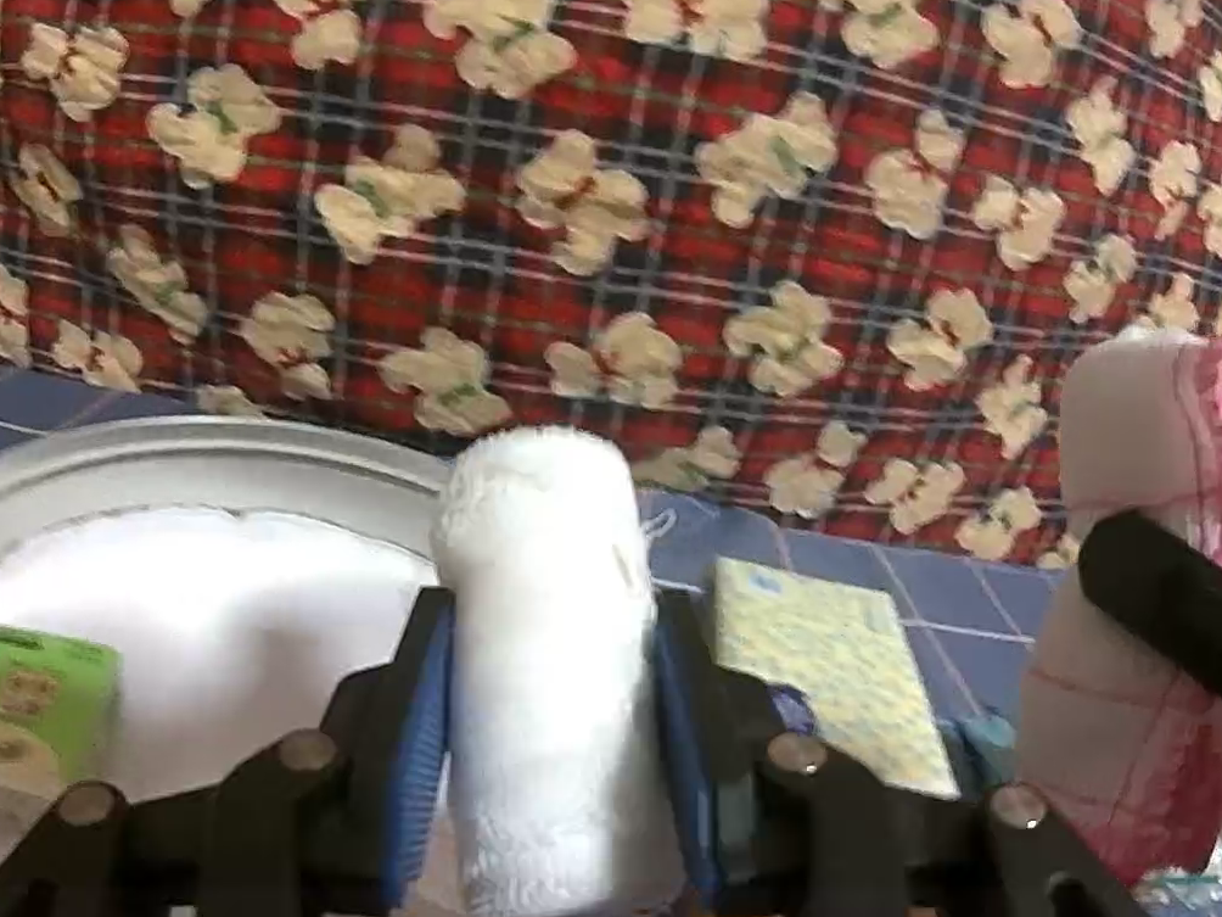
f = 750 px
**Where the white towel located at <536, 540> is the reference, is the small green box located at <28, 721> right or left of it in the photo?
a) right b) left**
b)

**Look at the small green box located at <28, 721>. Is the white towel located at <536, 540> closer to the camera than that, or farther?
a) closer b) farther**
a)

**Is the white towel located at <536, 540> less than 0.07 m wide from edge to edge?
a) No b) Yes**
b)

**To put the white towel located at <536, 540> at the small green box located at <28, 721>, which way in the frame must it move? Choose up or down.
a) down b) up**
a)

